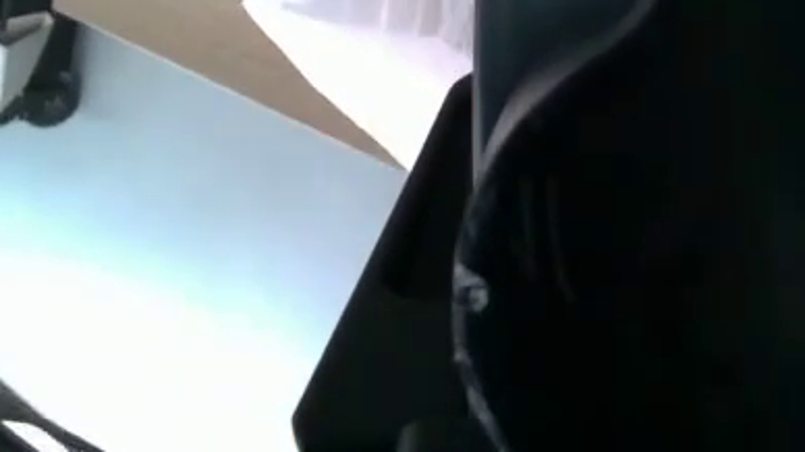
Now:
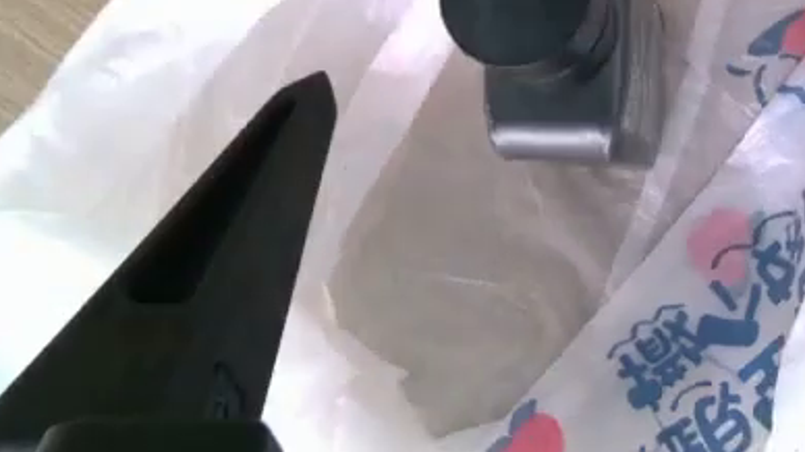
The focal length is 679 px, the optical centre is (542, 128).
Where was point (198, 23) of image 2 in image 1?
out of view
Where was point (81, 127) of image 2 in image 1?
out of view
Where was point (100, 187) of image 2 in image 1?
out of view
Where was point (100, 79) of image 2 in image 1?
out of view
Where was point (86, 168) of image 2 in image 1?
out of view
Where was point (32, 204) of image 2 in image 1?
out of view
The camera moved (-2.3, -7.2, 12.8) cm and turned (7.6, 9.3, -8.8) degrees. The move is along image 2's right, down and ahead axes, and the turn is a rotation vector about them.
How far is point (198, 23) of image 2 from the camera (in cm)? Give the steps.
Same point in image 1: out of view, so can't triangulate
Depth by eye ≈ 20.9 cm
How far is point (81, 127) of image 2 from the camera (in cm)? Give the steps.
Same point in image 1: out of view, so can't triangulate
Depth by eye ≈ 20.0 cm
